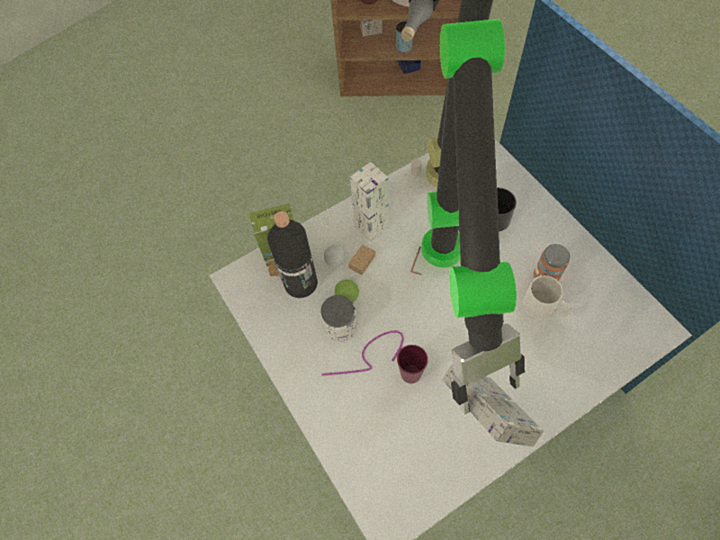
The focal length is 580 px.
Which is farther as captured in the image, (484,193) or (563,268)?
(563,268)

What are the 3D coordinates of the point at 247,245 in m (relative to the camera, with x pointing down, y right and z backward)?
(-0.102, -0.463, -2.412)

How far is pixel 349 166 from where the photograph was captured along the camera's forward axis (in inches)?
101.44

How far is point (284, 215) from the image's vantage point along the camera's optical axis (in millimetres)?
1241

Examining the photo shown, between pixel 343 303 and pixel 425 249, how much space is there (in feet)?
0.91

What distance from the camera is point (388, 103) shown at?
274.1 centimetres

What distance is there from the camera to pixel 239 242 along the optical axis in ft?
7.94

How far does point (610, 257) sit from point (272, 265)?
34.40 inches

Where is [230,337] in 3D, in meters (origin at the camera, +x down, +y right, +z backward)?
(0.259, -0.492, -2.223)

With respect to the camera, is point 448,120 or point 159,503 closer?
point 448,120

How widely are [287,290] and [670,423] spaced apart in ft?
4.70

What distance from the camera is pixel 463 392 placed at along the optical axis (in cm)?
104.3

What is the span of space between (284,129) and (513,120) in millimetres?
1234

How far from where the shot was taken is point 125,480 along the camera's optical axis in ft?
6.55

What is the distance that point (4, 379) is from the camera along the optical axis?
86.07 inches

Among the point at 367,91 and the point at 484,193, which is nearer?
the point at 484,193

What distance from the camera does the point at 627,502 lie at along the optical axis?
1.89 metres
